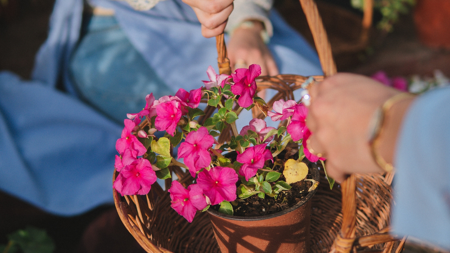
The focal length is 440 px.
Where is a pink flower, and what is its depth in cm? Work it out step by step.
Pixel: (196, 150)
Edges: (190, 174), (202, 126)
Size in pixels = √((202 − 190)² + (174 − 126)²) = 49 px
Real size ≈ 4.8 cm
Distance from the camera = focal length × real size ÷ size in pixels = 440 × 4.8 ÷ 49 = 43.1 cm
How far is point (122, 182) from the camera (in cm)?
44.0
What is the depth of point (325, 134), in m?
0.349
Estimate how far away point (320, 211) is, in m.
0.597
